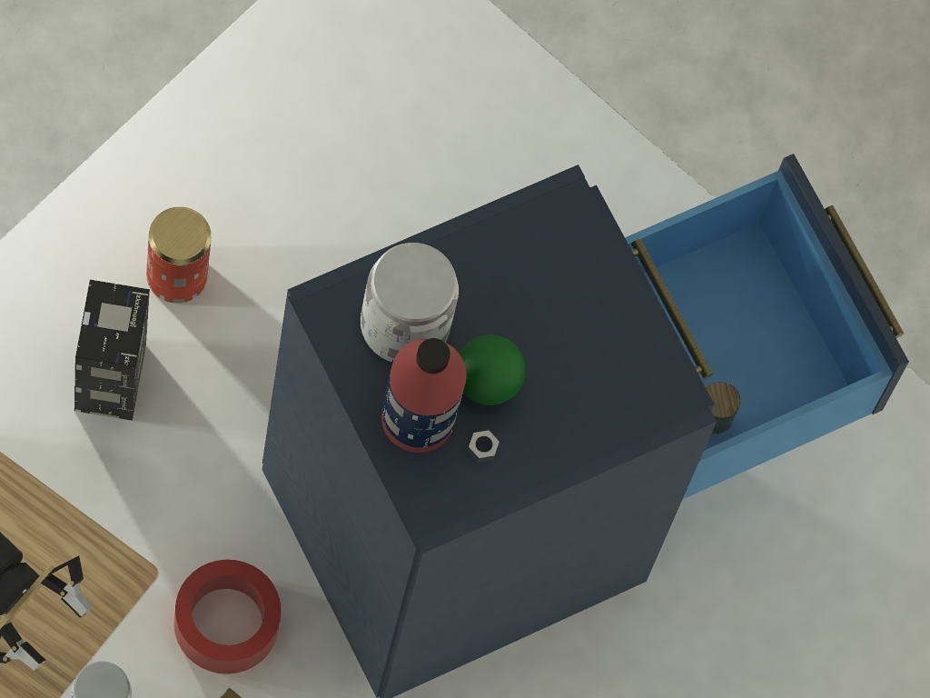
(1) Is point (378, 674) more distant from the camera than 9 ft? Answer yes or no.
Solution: Yes
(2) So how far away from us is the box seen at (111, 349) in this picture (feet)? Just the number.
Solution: 14.5
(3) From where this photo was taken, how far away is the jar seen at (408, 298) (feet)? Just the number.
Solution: 13.1
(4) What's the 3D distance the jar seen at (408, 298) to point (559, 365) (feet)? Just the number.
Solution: 0.6
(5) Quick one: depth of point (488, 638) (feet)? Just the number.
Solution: 14.6
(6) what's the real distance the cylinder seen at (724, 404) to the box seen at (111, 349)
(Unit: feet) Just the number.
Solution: 2.1
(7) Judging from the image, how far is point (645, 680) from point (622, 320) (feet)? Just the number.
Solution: 1.8
